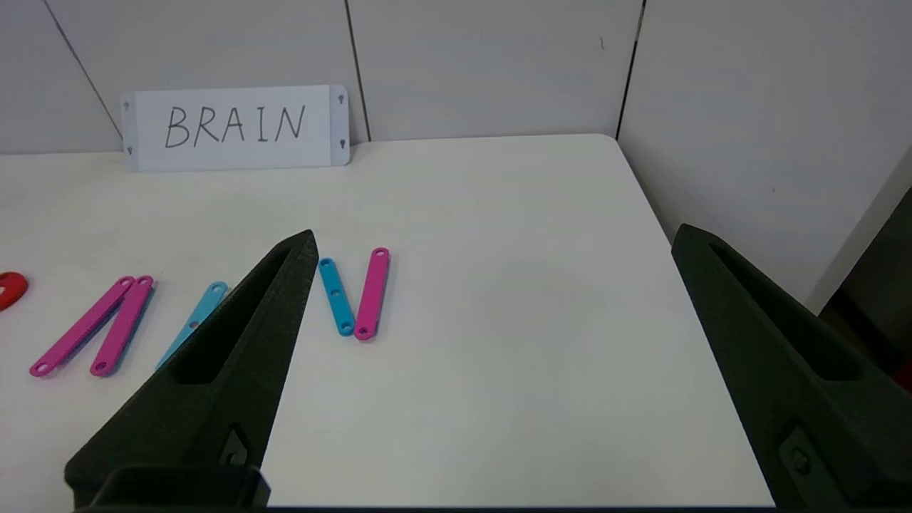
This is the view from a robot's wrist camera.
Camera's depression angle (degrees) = 42
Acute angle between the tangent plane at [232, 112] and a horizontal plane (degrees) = 55
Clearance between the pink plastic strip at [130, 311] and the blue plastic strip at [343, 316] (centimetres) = 18.1
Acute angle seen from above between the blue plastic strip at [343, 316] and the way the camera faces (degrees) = 21
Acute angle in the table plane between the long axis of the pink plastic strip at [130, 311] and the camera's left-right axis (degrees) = 82
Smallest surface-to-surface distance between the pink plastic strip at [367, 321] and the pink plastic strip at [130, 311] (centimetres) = 22.3
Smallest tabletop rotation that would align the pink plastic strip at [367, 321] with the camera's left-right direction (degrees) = 89
